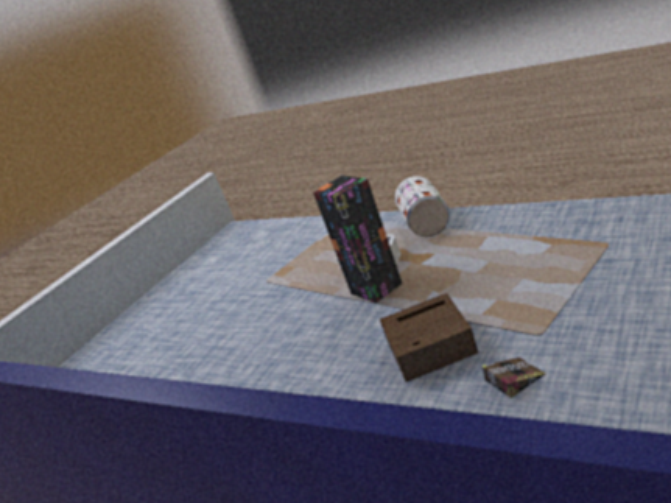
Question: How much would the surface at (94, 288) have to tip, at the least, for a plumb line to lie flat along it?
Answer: 0°

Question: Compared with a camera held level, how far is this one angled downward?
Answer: 25°

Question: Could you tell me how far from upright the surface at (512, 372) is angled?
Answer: 67°

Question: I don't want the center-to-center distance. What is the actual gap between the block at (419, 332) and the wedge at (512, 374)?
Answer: 4.2 cm

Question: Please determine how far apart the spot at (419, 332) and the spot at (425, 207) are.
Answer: 32.2 cm

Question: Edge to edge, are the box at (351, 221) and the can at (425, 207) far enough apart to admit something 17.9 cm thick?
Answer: No

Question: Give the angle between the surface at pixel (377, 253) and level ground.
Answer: 90°

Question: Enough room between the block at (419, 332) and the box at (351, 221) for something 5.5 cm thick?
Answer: Yes

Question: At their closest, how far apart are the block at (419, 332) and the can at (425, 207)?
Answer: 24.3 cm

